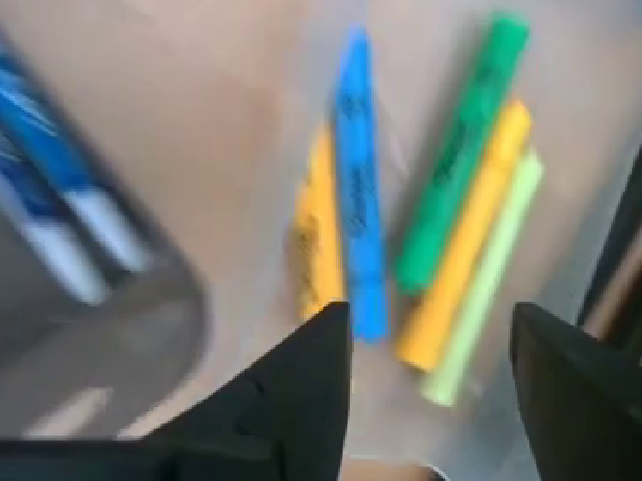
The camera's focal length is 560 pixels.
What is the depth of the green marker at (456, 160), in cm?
23.3
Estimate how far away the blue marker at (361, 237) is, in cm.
21.3
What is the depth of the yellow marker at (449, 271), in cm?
23.5
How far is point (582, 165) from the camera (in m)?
0.280
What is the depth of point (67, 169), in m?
0.173
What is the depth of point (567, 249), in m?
0.287
